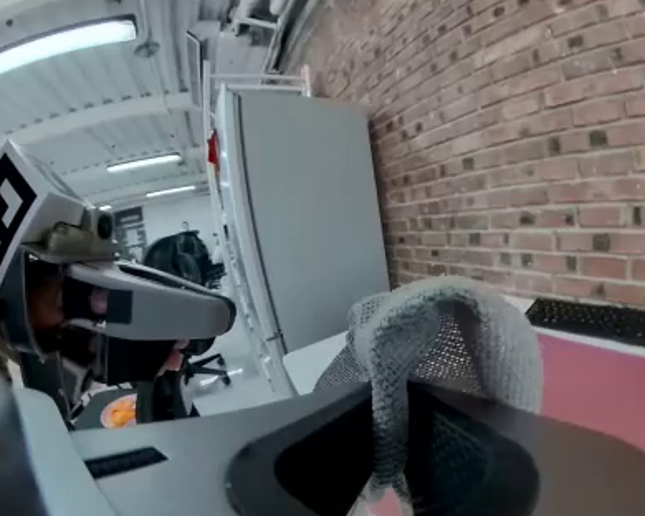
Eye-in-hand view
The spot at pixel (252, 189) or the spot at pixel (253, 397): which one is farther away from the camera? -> the spot at pixel (253, 397)
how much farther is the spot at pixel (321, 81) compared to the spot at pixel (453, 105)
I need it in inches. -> 30 inches
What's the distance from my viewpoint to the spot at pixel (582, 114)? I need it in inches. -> 12 inches
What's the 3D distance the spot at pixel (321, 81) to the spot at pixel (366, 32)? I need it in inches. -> 20 inches
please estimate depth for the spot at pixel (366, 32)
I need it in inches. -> 35 inches
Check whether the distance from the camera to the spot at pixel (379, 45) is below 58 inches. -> yes
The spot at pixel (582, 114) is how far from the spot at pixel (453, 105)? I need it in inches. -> 15 inches
